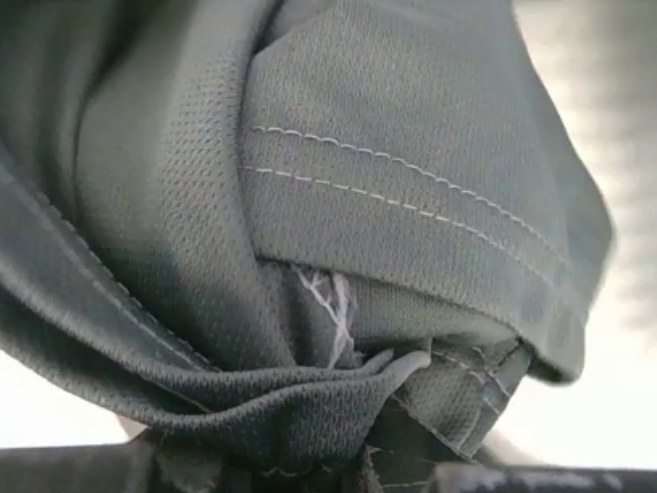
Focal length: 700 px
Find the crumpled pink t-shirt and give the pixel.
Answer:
No crumpled pink t-shirt visible.
Find the grey t-shirt and give the pixel.
Answer:
(x=257, y=202)
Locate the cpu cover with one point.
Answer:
Not in frame.
